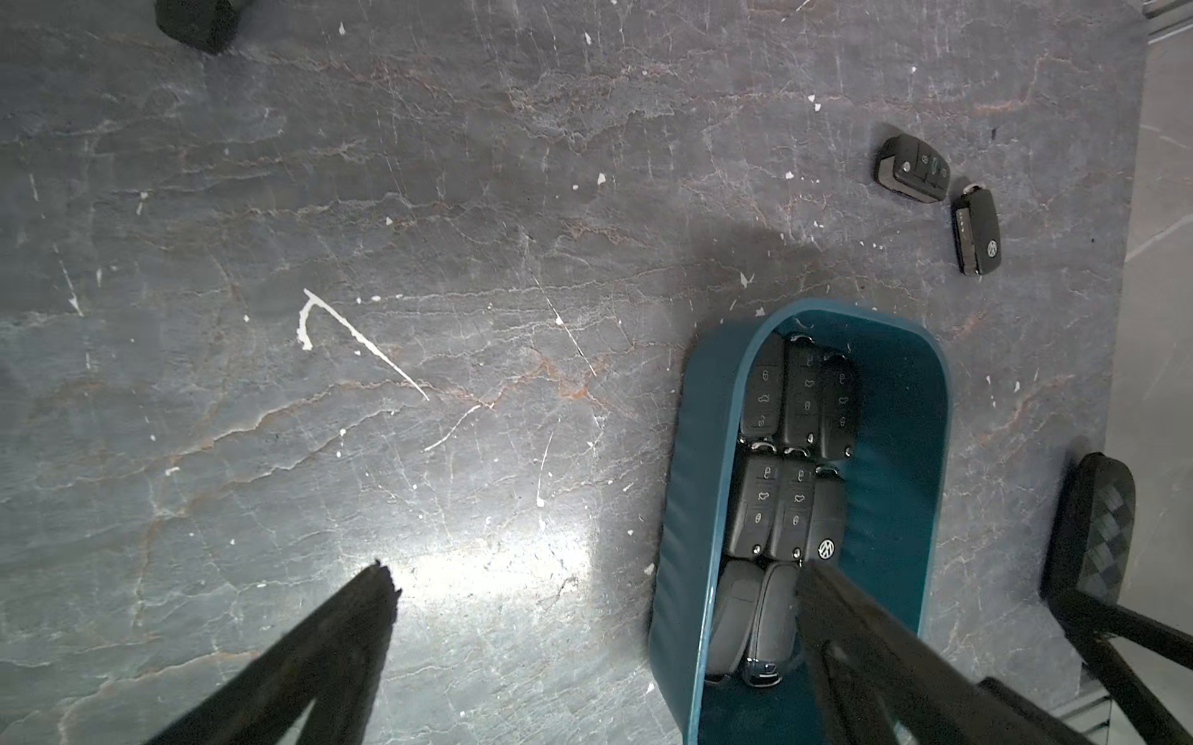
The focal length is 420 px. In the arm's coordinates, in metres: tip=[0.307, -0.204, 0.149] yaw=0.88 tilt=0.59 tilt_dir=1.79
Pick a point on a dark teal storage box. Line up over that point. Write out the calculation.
Dark teal storage box: pixel (892, 474)
Where the gripper would land: (497, 456)
Offset right in the image ~ 0.249 m
Offset up in the image ~ -0.025 m
Image right, in the arm's axes = (cos(yaw), sin(yaw)) = (cos(0.88), sin(0.88)) = (0.637, 0.771)
Image up, in the arm's axes = (-sin(yaw), cos(yaw)) = (-0.771, 0.637)
Move = offset right * image right + offset up * image up = 0.249 * (0.637, 0.771) + (-0.025) * (-0.771, 0.637) = (0.178, 0.176) m
Goal = tip + move = (0.307, -0.204) + (0.178, 0.176) = (0.485, -0.028) m
Length of the move = sqrt(0.178**2 + 0.176**2) = 0.250 m
Lined up before the move (within 0.02 m)? 0.250 >= 0.02, so no
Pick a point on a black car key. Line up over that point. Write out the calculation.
Black car key: pixel (975, 218)
Where the gripper would land: (497, 456)
Offset right in the image ~ 0.373 m
Offset up in the image ~ 0.150 m
Image right, in the arm's axes = (cos(yaw), sin(yaw)) = (cos(0.88), sin(0.88)) = (0.637, 0.771)
Image up, in the arm's axes = (-sin(yaw), cos(yaw)) = (-0.771, 0.637)
Move = offset right * image right + offset up * image up = 0.373 * (0.637, 0.771) + 0.150 * (-0.771, 0.637) = (0.122, 0.383) m
Goal = tip + move = (0.307, -0.204) + (0.122, 0.383) = (0.429, 0.179) m
Length of the move = sqrt(0.122**2 + 0.383**2) = 0.402 m
Lined up before the move (within 0.02 m)? 0.402 >= 0.02, so no
